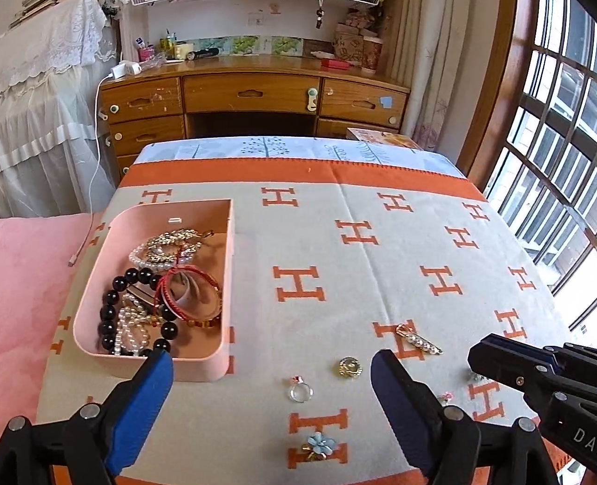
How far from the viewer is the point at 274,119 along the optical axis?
41.35 inches

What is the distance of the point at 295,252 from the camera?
1.032 feet

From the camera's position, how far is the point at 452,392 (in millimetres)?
210

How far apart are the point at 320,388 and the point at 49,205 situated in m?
1.468

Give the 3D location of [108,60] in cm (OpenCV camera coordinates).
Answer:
(-78.9, -84.6, 86.0)

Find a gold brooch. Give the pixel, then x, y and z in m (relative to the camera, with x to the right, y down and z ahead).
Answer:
(350, 367), at (0.045, 0.103, 0.220)

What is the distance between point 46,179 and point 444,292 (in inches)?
57.26

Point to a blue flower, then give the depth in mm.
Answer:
[319,444], 165 mm

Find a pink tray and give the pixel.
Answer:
(224, 260)

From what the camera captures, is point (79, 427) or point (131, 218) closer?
point (79, 427)

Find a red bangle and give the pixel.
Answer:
(189, 295)

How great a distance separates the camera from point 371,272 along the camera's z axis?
0.305 m

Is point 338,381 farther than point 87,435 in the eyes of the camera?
Yes

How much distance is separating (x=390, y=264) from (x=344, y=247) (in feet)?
0.187

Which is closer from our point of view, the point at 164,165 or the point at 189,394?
the point at 189,394

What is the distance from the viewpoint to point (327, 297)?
0.274 m

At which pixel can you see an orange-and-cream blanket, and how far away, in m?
[317, 251], 0.319 m

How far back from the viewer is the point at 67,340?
0.196m

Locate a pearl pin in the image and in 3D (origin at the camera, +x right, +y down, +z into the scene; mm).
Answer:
[419, 339], at (119, 89, 246)

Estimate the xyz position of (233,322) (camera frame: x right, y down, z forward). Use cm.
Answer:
(-5.7, 7.0, 24.2)

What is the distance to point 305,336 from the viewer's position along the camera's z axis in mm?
241

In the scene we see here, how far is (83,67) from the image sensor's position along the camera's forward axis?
75.9 centimetres

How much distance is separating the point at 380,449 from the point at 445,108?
3.702 feet
